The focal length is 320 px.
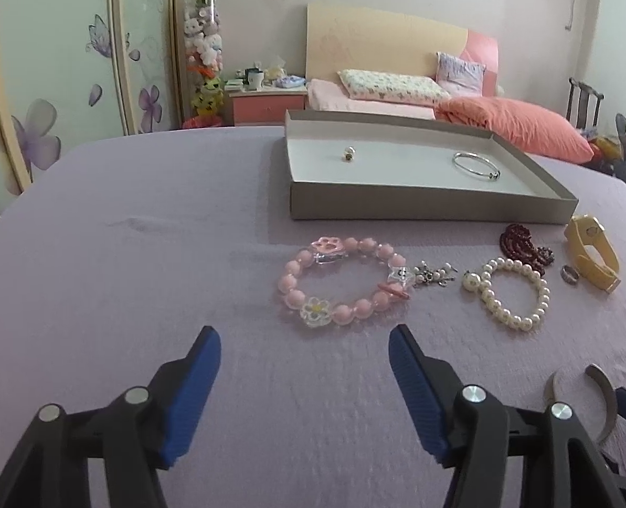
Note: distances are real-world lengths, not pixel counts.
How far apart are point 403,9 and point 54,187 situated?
7.664 ft

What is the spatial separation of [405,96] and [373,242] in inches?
69.28

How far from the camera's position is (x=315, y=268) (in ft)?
0.719

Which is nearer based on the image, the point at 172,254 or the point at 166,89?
the point at 172,254

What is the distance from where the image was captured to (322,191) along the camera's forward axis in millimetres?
242

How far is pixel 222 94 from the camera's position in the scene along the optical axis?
5.839ft

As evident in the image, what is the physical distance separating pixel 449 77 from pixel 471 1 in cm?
72.7

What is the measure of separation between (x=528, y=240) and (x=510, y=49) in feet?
8.870

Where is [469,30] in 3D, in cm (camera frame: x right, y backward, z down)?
(116.2, -174.1, -163.8)

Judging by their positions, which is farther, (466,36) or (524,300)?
(466,36)

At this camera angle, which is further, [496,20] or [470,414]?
[496,20]

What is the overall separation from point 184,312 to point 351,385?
106 mm

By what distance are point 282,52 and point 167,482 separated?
227.1cm

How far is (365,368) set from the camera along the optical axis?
6.38 inches

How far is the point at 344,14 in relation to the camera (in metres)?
1.668

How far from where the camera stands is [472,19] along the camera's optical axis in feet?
5.634

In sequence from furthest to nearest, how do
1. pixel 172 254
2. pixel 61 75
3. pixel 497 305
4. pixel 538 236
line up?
pixel 61 75, pixel 538 236, pixel 172 254, pixel 497 305

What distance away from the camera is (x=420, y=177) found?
335 millimetres

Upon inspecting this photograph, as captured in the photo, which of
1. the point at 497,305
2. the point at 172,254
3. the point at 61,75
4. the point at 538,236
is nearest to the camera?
the point at 497,305

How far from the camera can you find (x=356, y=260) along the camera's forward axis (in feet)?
0.747

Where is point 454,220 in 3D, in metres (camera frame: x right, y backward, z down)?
(0.129, -0.275, -0.030)

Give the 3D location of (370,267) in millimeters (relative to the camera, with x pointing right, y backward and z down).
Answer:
(40, -223, 9)

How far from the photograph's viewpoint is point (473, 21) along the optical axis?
1728mm
